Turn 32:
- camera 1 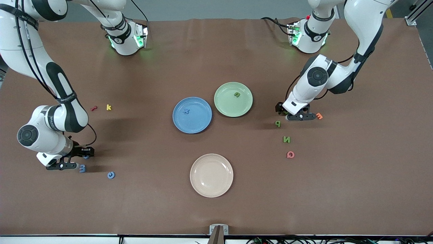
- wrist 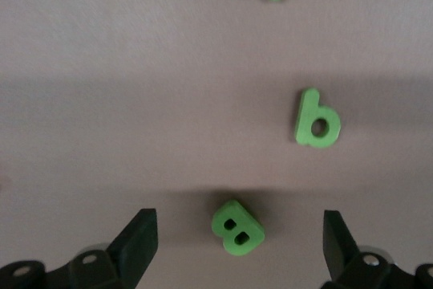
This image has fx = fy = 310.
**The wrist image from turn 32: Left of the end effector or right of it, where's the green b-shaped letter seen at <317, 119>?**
right

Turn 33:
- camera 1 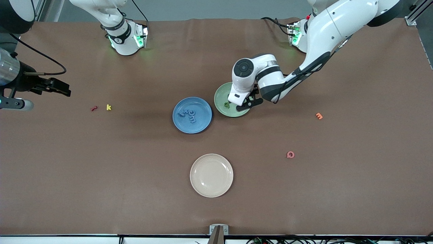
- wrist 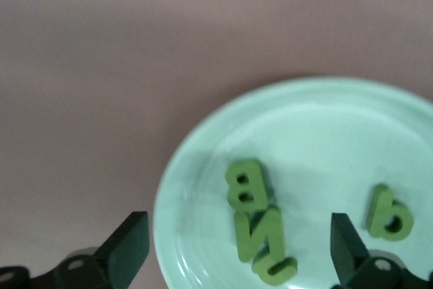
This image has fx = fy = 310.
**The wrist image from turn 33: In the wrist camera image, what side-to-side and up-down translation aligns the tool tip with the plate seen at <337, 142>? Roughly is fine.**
Approximately 2 in right and 2 in up.

